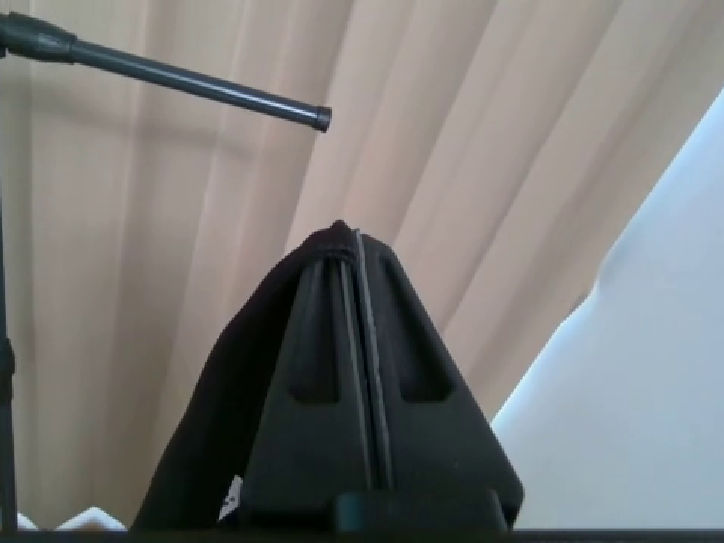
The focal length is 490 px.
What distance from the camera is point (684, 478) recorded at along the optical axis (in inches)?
31.64

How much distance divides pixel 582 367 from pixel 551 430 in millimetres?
157

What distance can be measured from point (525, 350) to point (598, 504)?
1.009 ft

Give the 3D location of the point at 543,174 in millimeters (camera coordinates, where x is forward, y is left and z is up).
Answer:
(839, -298, 160)

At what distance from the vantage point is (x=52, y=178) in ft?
2.196

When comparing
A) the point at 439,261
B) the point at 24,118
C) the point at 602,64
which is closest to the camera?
the point at 24,118

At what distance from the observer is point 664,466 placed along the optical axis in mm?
836

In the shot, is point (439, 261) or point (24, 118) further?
point (439, 261)

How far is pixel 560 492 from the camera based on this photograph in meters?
1.017

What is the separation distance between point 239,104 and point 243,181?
310 mm

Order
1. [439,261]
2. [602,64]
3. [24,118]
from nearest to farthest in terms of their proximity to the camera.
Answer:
1. [24,118]
2. [602,64]
3. [439,261]

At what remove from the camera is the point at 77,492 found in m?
1.101

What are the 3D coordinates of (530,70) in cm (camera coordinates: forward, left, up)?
(74.0, -24.4, 29.5)

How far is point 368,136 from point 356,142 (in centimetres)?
2.0

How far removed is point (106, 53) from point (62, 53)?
0.117 ft

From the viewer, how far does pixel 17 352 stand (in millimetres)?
819

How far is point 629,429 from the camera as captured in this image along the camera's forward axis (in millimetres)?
902

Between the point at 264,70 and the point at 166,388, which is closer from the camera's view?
the point at 264,70

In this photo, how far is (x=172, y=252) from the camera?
789 millimetres

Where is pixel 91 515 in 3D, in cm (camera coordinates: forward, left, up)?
(118.3, 69.7, -63.0)

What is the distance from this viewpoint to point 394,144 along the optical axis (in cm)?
75.7

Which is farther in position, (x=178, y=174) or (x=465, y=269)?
(x=465, y=269)

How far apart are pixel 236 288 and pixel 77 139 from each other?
1.135ft
